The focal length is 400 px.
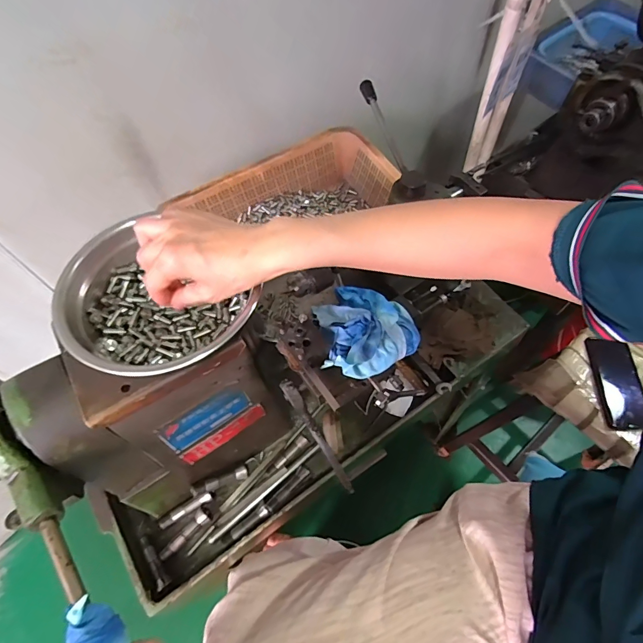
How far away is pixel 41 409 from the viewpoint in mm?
387

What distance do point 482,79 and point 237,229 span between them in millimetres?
1208

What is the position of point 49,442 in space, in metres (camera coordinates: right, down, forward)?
(-0.243, 0.110, 0.385)

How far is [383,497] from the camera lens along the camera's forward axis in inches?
46.74

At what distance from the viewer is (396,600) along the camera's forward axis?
13.08 inches

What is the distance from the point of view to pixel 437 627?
0.323 meters

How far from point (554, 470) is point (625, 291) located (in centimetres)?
42.1

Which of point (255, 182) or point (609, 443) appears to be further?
point (255, 182)

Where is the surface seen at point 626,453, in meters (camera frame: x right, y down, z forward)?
(0.477, 0.206, 0.565)

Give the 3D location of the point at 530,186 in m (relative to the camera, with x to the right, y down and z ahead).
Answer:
(0.480, -0.307, 0.864)

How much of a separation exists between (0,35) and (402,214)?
1.947 ft

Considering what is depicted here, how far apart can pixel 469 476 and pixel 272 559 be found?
91.0cm

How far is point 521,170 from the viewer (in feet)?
2.948

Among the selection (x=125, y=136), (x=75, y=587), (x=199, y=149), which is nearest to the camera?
(x=75, y=587)

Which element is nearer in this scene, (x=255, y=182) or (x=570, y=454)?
(x=255, y=182)

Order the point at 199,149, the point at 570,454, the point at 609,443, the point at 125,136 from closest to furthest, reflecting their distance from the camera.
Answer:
the point at 609,443 → the point at 125,136 → the point at 199,149 → the point at 570,454

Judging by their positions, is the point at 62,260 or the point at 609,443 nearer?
the point at 609,443

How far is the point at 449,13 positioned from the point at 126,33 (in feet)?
2.529

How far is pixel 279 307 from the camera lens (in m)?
0.549

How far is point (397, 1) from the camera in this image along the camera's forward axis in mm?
978

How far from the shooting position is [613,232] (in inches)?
9.24

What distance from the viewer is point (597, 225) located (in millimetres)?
244

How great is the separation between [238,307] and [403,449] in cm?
100.3
